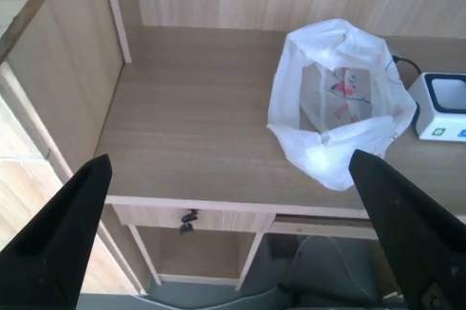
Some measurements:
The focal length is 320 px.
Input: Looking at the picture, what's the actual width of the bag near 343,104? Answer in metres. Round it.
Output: Probably around 0.24 m.
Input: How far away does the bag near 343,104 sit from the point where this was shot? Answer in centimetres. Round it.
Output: 62 cm from the camera.
